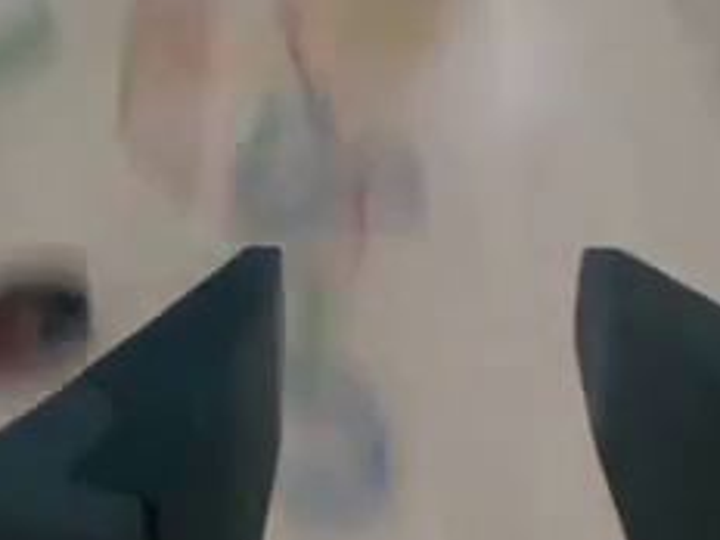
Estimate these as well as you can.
[INFO] front-most of the spot at pixel (125, 23), the spot at pixel (693, 467): The spot at pixel (693, 467).
[INFO] the spot at pixel (125, 23) to the spot at pixel (41, 532) straight line: 49.6 centimeters.
[INFO] the spot at pixel (370, 296) distance from lens: 39.9 centimeters.
[INFO] the spot at pixel (41, 532) depth value: 5.0 centimeters.
[INFO] lens-to-spot at pixel (271, 54) distance: 49.4 centimeters.
